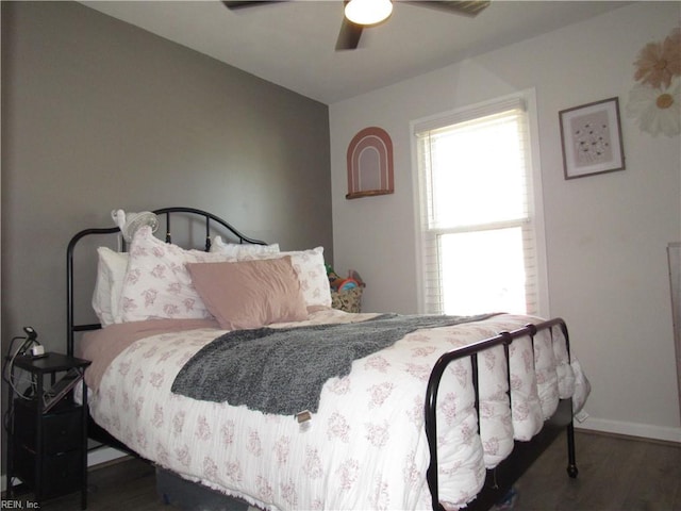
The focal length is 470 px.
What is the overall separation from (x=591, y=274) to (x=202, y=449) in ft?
8.03

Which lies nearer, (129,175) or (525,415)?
(525,415)

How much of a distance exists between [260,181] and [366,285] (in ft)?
3.96

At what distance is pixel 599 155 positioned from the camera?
2842mm

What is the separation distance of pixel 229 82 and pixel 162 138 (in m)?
0.75

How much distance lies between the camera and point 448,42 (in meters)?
3.12

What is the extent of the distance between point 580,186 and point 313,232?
2011mm

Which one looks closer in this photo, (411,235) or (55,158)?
(55,158)

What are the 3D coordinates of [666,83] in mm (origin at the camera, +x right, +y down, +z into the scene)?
(1824, -961, 2635)

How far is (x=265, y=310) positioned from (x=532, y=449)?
4.16 feet

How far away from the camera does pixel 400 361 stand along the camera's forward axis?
1.30m

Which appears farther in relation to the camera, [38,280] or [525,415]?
[38,280]

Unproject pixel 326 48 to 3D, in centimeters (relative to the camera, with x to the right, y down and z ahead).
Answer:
(-10, -139, 317)

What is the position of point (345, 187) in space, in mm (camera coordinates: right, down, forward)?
(41, -586, 4082)

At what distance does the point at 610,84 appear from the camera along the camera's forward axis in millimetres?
2830

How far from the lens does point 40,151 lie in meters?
2.36

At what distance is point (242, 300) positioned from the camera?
2209 millimetres

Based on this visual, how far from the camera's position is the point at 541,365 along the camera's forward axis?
5.92ft

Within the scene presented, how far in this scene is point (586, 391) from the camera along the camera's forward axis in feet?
6.96

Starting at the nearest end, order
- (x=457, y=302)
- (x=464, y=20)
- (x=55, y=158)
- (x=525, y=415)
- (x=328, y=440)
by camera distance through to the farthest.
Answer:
(x=328, y=440) < (x=525, y=415) < (x=55, y=158) < (x=464, y=20) < (x=457, y=302)

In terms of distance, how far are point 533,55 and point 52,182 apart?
299 cm

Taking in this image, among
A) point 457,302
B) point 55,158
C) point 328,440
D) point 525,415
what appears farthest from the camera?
point 457,302

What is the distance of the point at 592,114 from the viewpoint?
113 inches
